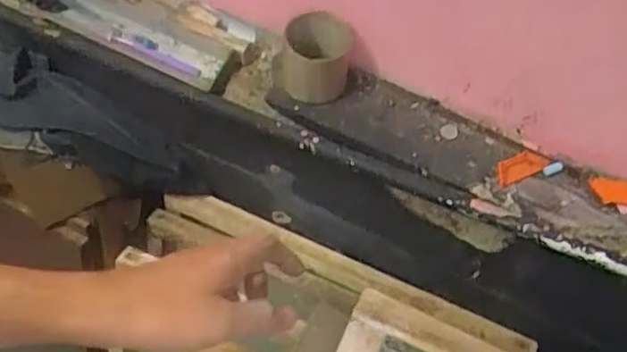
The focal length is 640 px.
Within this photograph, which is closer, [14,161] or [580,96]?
[580,96]

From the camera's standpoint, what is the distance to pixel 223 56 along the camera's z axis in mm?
936

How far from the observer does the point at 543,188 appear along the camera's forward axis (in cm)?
80.7

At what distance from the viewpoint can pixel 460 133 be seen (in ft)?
2.816

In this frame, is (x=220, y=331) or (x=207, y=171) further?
(x=207, y=171)

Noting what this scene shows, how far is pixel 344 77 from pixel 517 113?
0.229 meters

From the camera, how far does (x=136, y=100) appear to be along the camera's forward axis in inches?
40.72

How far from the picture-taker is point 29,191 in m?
1.093

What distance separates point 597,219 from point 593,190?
0.035 metres

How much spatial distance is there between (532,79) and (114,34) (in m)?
0.603

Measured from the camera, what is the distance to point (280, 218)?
42.87 inches

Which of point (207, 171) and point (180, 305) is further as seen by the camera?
point (207, 171)

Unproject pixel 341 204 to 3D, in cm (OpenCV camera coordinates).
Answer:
(4.5, 4.5, 102.1)

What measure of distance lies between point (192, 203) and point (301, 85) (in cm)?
36.9

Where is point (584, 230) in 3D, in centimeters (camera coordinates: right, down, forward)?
(33.0, 6.6, 78.3)

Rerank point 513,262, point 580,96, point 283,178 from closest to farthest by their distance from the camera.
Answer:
point 580,96 → point 513,262 → point 283,178

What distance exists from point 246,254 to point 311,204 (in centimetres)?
60.6

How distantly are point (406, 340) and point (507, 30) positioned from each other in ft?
1.410

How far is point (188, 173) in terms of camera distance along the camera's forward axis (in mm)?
1097

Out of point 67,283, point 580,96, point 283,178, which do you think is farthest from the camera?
point 283,178

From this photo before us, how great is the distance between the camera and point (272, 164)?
100.7 cm

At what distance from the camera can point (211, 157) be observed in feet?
3.516

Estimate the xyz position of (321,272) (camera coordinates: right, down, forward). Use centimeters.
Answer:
(1.3, 16.0, 107.5)
